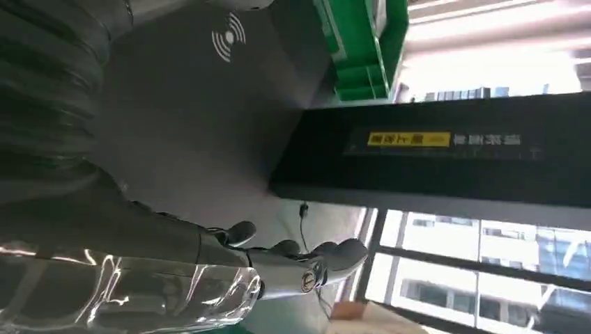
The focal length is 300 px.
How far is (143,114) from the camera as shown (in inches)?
9.59

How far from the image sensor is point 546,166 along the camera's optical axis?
0.895ft

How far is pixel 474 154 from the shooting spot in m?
0.310

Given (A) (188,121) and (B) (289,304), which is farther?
(B) (289,304)

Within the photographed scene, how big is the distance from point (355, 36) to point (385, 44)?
0.196 metres

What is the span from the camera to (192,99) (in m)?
0.287

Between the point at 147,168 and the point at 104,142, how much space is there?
0.133 feet

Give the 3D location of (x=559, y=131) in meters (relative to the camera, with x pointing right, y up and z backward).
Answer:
(0.256, 0.037, -0.291)

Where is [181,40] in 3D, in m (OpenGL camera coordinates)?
(-0.102, 0.115, -0.268)

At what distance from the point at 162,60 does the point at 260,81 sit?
144mm

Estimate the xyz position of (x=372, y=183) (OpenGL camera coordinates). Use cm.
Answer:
(8.6, -1.6, -33.9)

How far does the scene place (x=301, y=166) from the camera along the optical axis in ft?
1.326

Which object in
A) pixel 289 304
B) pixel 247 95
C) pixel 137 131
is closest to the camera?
pixel 137 131

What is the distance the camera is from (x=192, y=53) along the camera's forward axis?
0.919 ft

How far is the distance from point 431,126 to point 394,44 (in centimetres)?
41.9

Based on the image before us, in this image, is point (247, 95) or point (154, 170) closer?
point (154, 170)

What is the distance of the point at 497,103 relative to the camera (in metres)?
0.342

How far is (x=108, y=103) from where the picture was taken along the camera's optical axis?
21.8 cm

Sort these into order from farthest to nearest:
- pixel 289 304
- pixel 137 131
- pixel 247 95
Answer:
1. pixel 289 304
2. pixel 247 95
3. pixel 137 131

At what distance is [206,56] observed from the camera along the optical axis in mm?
296

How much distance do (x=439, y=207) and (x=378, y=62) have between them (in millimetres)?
348

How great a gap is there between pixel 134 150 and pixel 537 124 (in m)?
0.382

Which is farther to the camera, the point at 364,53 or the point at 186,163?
the point at 364,53
